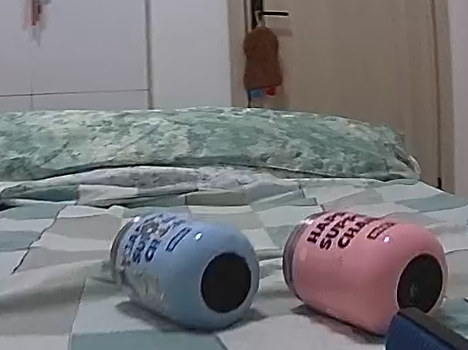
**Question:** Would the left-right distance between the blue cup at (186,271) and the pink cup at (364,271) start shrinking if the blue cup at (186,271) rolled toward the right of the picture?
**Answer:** Yes.

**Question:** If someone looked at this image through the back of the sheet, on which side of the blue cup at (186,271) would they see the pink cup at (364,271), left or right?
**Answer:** Left.

